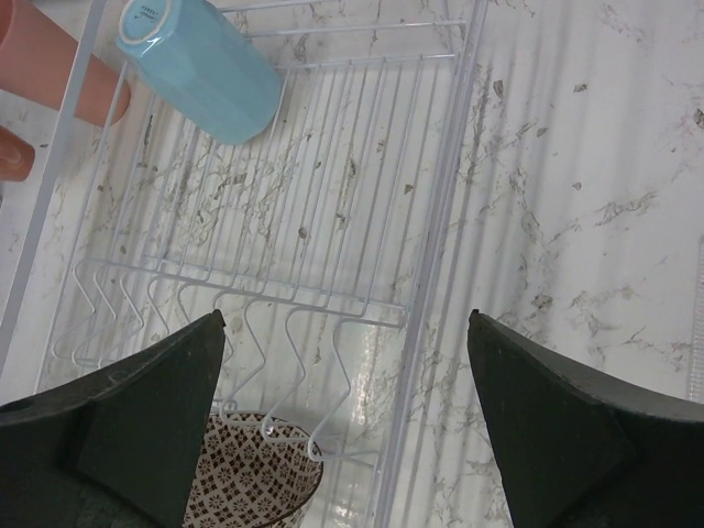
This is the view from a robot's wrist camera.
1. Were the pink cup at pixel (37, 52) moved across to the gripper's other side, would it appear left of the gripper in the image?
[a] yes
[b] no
b
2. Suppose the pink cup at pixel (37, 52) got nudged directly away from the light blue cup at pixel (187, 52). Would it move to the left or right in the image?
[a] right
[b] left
b
